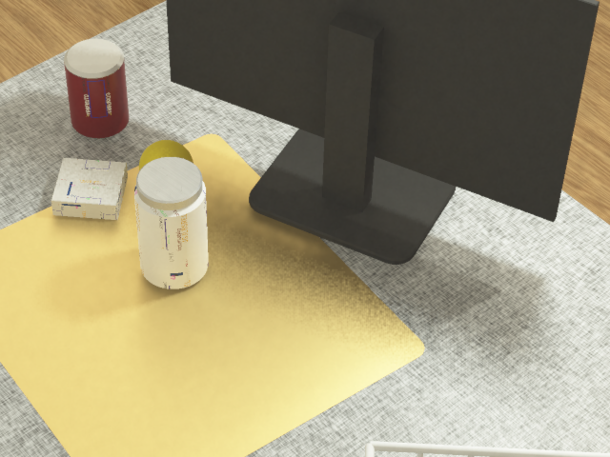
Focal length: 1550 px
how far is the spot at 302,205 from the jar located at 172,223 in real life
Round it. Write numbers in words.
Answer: Twenty-three centimetres.
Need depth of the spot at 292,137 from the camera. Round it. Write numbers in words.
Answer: One hundred ninety-seven centimetres.
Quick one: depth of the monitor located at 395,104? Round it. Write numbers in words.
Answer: One hundred seventy-seven centimetres.
